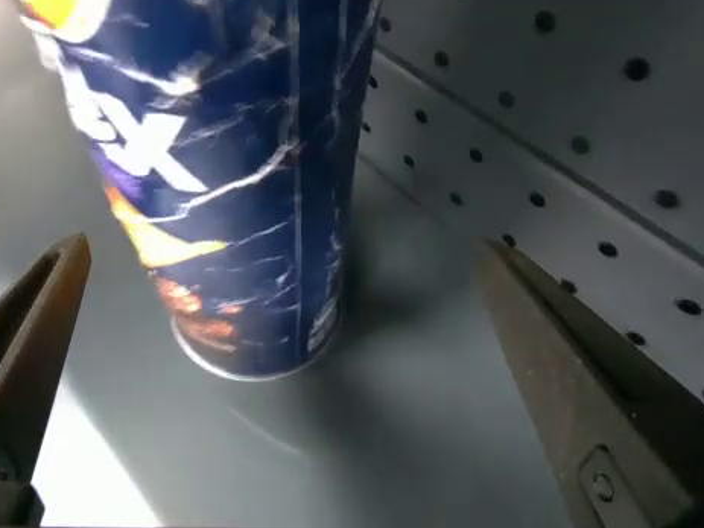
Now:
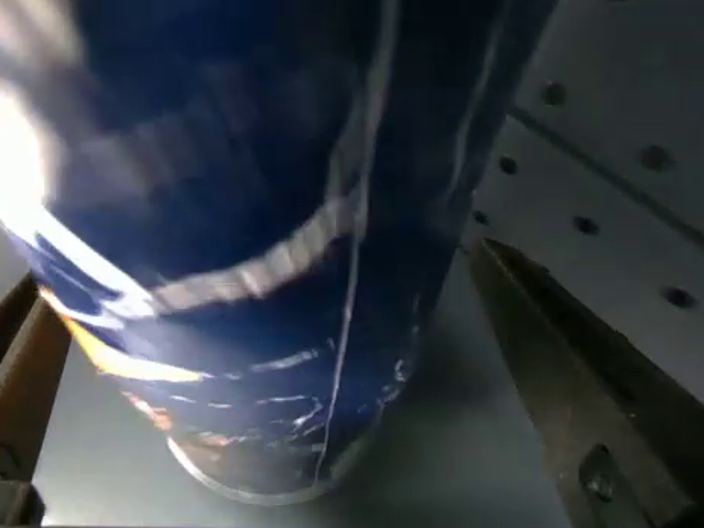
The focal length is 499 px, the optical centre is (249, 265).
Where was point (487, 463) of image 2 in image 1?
[437, 379]
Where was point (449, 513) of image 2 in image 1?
[409, 417]
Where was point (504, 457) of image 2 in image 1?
[450, 374]
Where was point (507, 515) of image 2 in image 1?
[452, 415]
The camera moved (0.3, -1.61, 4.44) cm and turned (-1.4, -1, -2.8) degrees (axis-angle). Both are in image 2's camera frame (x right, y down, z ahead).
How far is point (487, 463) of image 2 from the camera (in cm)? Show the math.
Match in image 1: (437, 379)
Lens distortion: small
Corrected for the turn = (437, 379) rotated by (1.4, 1, 2.8) degrees = (440, 376)
Disparity in y = 376 − 463 = -87 px
Pixels from centre = 376 − 265 = 111 px
Depth = (focal length × move down − pixels from centre × move ahead) ÷ disparity = (499 × (-1.61) − 111 × 4.44) ÷ (-87) = (-803.39 − 492.84) ÷ (-87) = -1296.23 ÷ (-87) = 14.9 cm
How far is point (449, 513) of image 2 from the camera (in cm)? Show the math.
Match in image 1: (409, 417)
Lens distortion: small
Corrected for the turn = (409, 417) rotated by (1.4, 1, 2.8) degrees = (410, 412)
Disparity in y = 412 − 513 = -101 px
Pixels from centre = 412 − 265 = 147 px
Depth = (focal length × move down − pixels from centre × move ahead) ÷ disparity = (499 × (-1.61) − 147 × 4.44) ÷ (-101) = (-803.39 − 652.68) ÷ (-101) = -1456.07 ÷ (-101) = 14.4 cm
